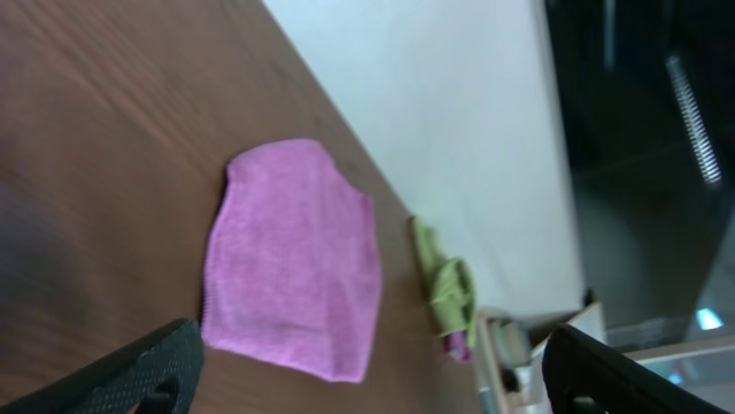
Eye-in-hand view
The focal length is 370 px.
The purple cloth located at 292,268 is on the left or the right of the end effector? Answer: left
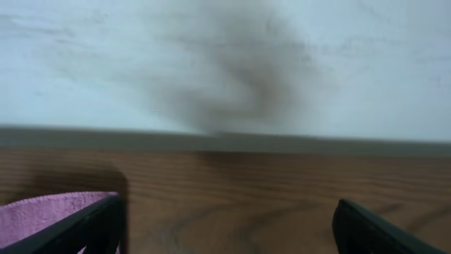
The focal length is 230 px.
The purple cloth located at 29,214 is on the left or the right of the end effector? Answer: left
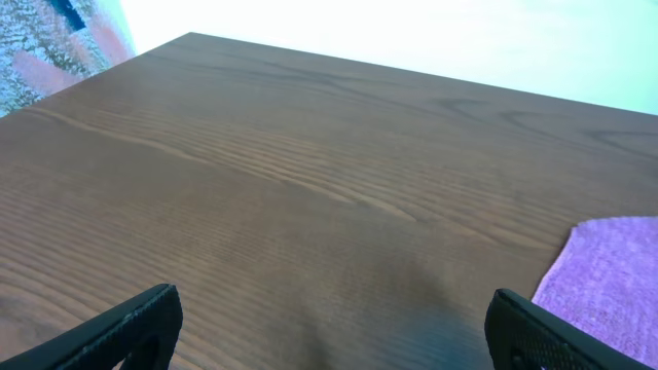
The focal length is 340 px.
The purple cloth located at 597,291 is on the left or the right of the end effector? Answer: right
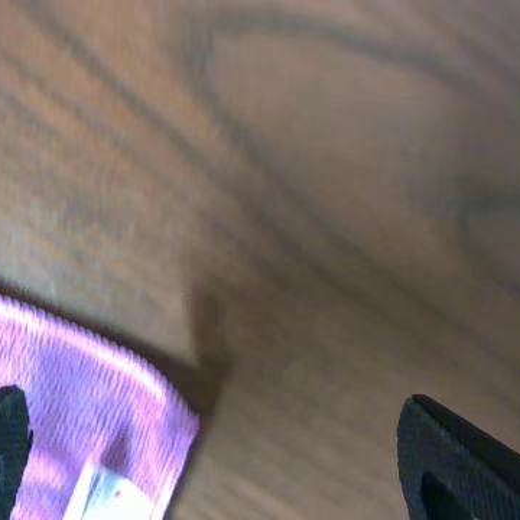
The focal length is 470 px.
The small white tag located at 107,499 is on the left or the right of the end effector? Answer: left
